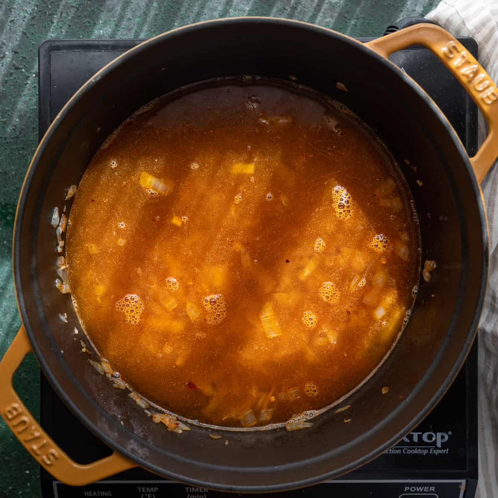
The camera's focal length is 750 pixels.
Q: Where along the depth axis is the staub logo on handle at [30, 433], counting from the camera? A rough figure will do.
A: It's about 0.41 metres away.
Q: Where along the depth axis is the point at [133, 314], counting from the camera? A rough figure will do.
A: It's about 0.48 metres away.
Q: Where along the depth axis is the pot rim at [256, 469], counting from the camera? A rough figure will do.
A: It's about 0.44 metres away.
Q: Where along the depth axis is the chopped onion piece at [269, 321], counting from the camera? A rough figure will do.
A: It's about 0.48 metres away.
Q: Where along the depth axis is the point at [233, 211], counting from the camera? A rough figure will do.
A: It's about 0.48 metres away.
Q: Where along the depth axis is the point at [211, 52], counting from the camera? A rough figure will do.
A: It's about 0.45 metres away.
